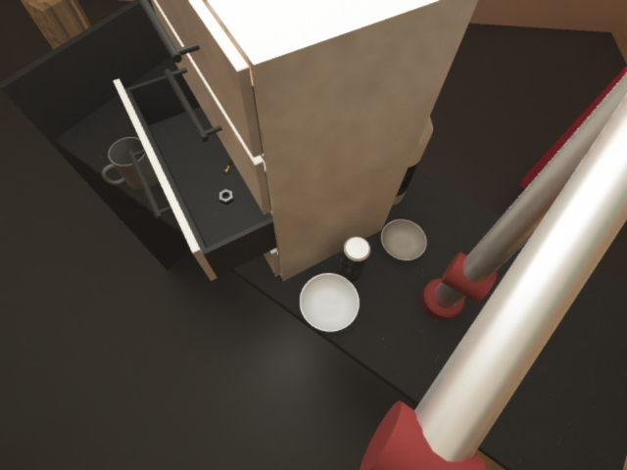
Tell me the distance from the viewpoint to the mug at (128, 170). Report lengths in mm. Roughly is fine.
843 mm

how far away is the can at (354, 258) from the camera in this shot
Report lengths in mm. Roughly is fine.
699 mm

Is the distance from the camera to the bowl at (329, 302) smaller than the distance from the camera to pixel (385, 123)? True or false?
false

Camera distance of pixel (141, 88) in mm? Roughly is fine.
736 mm

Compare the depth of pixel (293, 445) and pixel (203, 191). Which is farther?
pixel (293, 445)

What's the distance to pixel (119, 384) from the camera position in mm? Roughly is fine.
1574 mm

